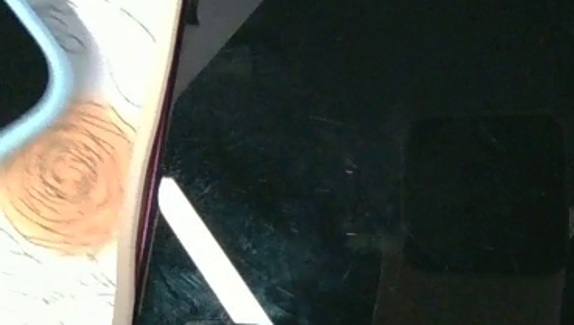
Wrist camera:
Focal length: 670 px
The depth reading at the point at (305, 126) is 8.8 cm.
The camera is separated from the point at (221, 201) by 9.0 cm.
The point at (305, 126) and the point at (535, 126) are 3.0 cm apart.
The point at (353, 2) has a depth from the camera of 8.7 cm.
